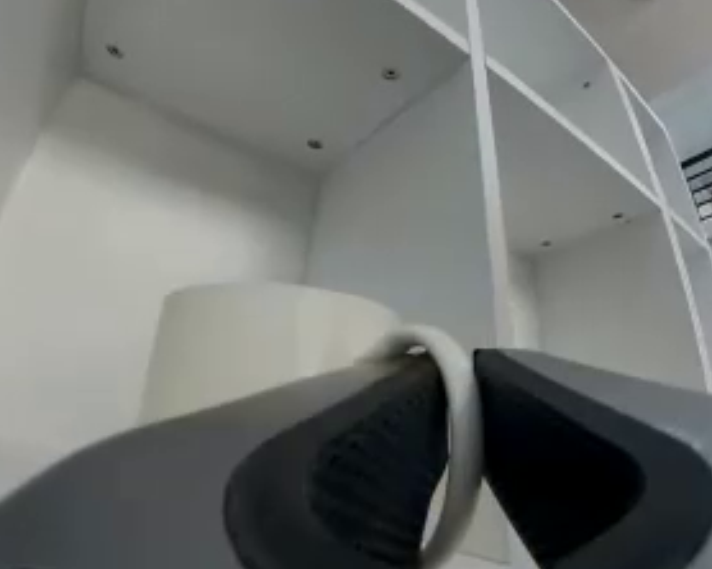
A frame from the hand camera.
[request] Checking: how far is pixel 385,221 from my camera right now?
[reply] 28.5 cm.
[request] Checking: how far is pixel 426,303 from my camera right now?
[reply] 22.8 cm.
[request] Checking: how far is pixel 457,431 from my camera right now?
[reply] 10.5 cm.
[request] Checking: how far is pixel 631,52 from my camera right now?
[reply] 354.1 cm.
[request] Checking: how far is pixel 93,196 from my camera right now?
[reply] 30.3 cm.
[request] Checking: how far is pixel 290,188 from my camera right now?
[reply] 40.2 cm.
